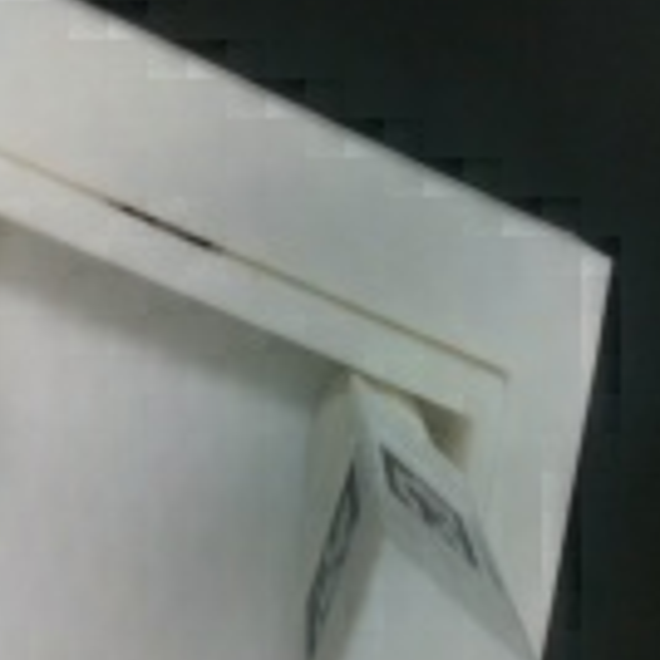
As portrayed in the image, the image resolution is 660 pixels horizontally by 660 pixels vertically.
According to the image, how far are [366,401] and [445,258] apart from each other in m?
0.025

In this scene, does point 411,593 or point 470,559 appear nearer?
point 411,593

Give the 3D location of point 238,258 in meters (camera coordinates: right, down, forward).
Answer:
(-0.020, -0.009, 0.172)

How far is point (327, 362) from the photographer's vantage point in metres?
0.201

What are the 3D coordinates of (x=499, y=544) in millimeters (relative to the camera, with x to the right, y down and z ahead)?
(40, 29, 182)

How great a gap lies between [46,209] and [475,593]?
0.101 meters

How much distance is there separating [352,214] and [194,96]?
0.118 feet

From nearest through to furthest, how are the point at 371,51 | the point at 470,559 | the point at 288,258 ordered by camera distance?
the point at 470,559, the point at 288,258, the point at 371,51

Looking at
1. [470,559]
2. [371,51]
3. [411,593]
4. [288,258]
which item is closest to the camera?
[411,593]

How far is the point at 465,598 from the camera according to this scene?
0.124 metres

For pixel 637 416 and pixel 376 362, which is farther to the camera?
pixel 637 416

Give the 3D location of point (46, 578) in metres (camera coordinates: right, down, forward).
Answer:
(-0.073, 0.036, 0.206)

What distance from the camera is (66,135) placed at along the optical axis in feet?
0.553

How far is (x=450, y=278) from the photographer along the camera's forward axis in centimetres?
17.4

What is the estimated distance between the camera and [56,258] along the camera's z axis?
7.73 inches

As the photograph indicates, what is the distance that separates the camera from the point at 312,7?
0.194 m

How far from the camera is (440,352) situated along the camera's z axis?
0.176 metres

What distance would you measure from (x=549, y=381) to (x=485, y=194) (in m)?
0.036

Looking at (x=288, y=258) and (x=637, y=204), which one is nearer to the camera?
(x=288, y=258)

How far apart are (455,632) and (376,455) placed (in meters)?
0.032

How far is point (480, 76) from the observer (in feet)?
0.646

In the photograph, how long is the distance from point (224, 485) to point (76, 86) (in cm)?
6.8

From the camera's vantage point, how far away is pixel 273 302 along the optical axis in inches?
6.83
